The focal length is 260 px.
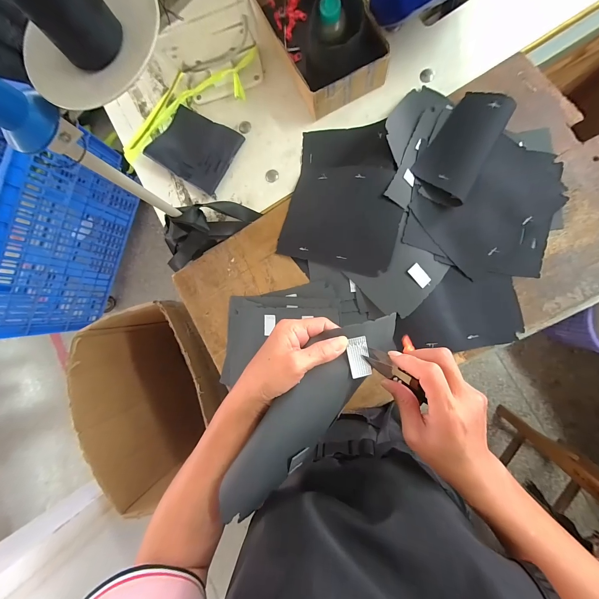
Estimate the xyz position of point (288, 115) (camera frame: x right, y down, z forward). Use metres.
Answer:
(-0.021, -0.354, 0.504)

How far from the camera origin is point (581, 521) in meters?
1.067

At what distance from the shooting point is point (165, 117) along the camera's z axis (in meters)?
0.542

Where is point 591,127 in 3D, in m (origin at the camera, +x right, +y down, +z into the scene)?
(0.962, -0.566, 0.862)

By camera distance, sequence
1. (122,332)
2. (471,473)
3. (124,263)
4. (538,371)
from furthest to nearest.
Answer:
1. (124,263)
2. (538,371)
3. (122,332)
4. (471,473)

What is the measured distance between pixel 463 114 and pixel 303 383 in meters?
0.492

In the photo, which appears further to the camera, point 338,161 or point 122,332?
point 122,332

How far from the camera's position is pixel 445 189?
414 mm

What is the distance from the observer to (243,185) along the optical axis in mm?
506

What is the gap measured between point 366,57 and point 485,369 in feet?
3.989

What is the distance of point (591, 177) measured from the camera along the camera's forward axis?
0.419 metres

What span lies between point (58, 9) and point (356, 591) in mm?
428

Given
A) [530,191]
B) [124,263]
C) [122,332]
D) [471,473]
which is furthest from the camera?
[124,263]

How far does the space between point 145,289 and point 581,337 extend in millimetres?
1963

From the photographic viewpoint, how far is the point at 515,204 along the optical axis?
413mm

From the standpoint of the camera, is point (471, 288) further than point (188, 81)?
No

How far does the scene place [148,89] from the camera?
55.6cm

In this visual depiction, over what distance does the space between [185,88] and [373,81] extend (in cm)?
36.8

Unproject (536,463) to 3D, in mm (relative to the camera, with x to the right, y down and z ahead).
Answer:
(980, 680, 1080)

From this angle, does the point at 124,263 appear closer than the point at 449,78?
No

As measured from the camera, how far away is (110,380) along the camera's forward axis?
887 mm

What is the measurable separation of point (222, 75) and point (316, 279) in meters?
0.434

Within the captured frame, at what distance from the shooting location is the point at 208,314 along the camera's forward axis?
504mm
